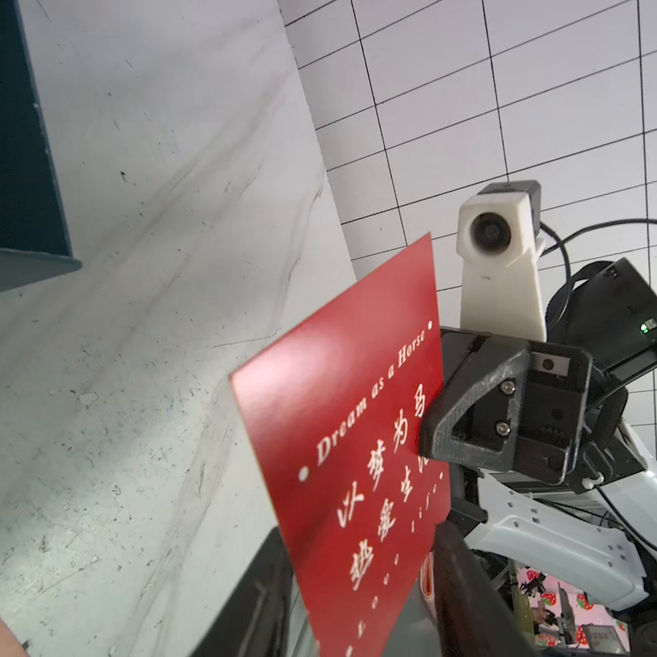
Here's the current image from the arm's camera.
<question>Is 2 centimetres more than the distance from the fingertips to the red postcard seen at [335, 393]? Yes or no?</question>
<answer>no</answer>
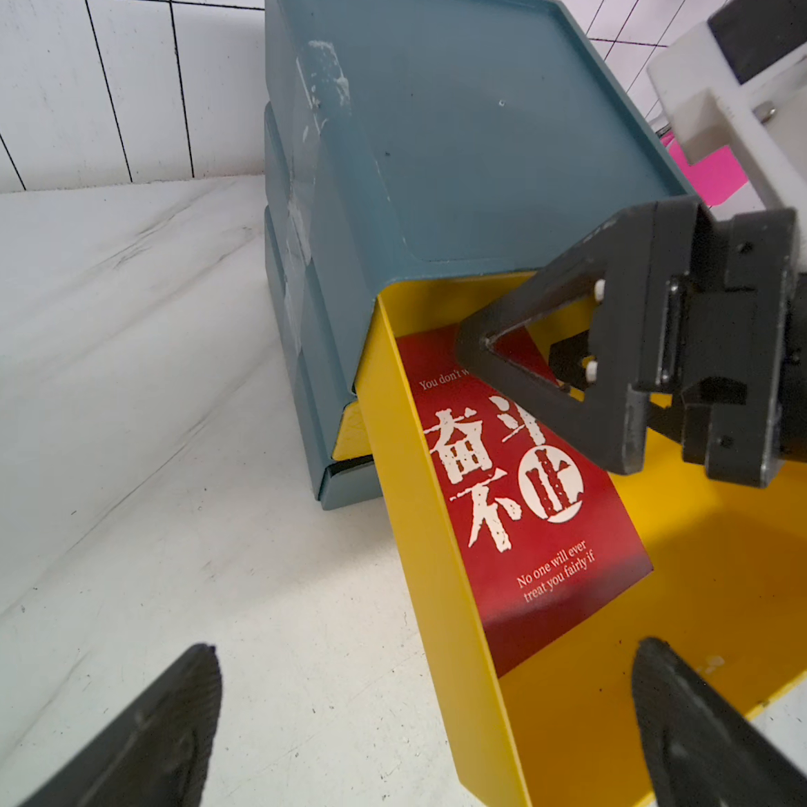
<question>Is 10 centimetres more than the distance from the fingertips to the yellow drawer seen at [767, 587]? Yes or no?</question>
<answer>no</answer>
